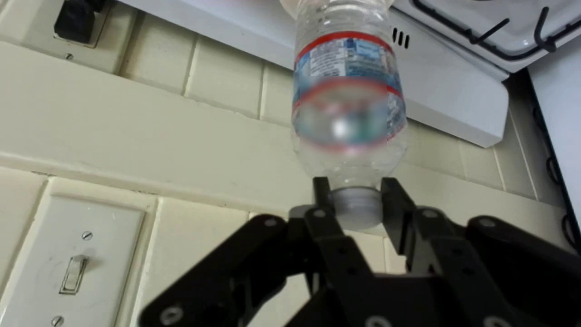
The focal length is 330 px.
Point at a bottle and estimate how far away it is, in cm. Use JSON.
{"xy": [350, 124], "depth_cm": 17.8}
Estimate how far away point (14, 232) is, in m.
0.24
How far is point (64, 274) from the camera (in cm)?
24.0
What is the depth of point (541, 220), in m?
0.52
